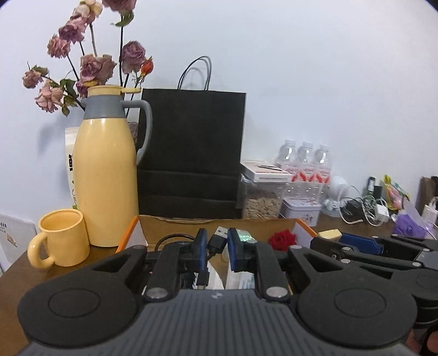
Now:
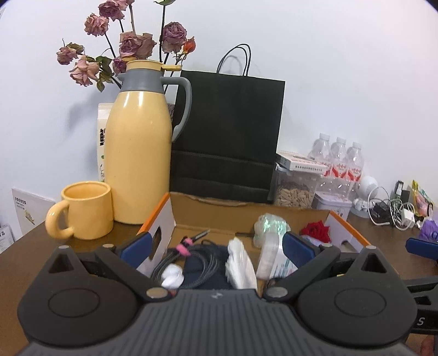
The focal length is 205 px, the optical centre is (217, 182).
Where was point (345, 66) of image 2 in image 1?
[310, 69]
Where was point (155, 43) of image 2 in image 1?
[115, 64]
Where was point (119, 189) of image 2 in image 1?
[92, 215]
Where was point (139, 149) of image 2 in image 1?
[105, 176]
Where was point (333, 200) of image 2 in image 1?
[301, 205]
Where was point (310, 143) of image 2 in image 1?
[276, 149]
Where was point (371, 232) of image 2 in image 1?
[343, 231]
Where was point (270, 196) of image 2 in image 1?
[238, 206]
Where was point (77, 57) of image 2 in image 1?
[42, 80]
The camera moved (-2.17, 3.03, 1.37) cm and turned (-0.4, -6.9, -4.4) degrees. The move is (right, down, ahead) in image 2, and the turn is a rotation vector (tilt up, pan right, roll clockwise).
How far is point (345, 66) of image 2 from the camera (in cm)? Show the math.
Same point in image 1: (310, 69)
Lens distortion: too large to triangulate
Depth by eye ≈ 48.0 cm
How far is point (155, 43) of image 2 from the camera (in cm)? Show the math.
Same point in image 1: (115, 64)
Lens distortion: too large to triangulate
Depth by eye ≈ 35.7 cm
